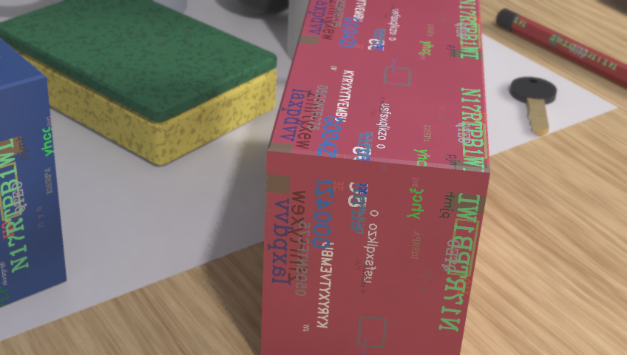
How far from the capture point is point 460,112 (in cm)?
29.8

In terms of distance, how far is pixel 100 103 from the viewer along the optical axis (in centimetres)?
41.2

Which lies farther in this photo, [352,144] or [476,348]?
[476,348]

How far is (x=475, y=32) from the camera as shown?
1.125 feet

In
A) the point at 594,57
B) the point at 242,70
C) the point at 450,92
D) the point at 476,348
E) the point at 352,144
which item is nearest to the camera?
the point at 352,144

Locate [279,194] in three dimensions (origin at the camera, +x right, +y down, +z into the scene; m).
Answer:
(-0.009, 0.004, 0.283)

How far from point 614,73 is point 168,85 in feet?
0.683

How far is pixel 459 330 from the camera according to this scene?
302mm

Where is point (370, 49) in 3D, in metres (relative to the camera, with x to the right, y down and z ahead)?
(0.018, -0.040, 0.329)

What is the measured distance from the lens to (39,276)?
0.336m

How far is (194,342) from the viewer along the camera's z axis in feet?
1.064

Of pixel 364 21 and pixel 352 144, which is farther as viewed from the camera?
pixel 364 21

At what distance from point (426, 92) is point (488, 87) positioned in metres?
0.176

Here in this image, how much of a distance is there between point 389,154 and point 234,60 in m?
0.165

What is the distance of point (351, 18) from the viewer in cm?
34.7

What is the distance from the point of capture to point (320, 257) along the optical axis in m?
0.293

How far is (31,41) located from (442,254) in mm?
224
